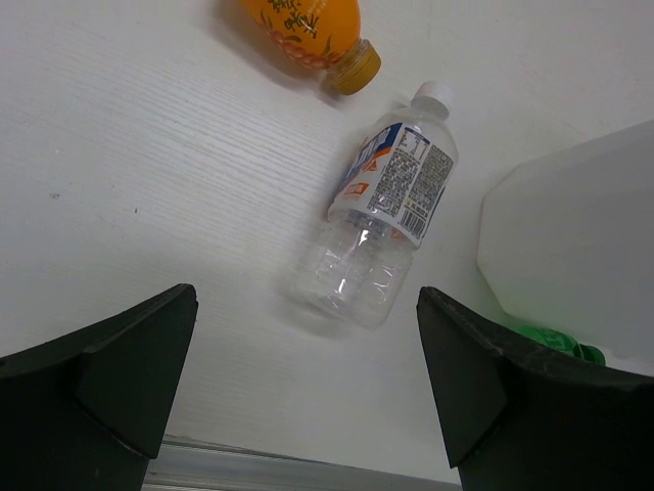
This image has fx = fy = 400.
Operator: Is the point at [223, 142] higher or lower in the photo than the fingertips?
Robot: higher
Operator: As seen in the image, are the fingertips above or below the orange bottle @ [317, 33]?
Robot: below
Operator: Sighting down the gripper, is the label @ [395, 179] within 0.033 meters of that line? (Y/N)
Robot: N
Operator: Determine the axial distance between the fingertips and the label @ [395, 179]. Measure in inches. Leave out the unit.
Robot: 5.0
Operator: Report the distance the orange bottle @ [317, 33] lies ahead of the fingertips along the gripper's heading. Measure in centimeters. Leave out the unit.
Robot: 19.2
